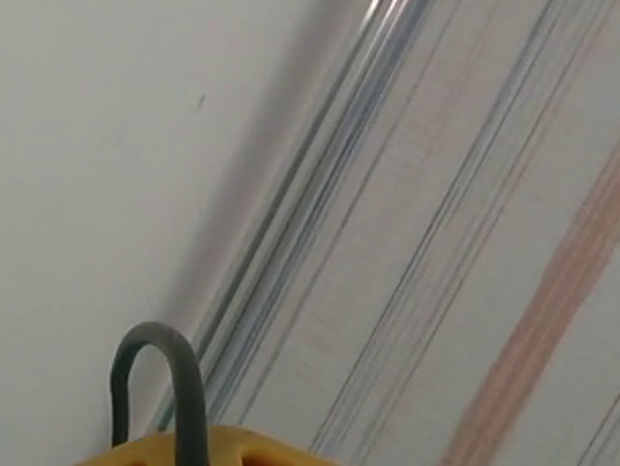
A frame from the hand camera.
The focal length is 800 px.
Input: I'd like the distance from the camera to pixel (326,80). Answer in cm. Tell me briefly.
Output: Depth: 77.3cm.
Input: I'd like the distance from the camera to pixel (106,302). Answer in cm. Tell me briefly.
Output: Depth: 73.5cm.
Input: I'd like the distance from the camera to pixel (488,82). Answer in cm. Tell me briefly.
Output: Depth: 72.7cm.
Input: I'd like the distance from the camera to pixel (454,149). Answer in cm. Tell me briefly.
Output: Depth: 73.5cm.
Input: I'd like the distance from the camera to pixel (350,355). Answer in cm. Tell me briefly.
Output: Depth: 75.8cm.
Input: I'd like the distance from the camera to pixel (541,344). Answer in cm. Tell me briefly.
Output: Depth: 69.5cm.
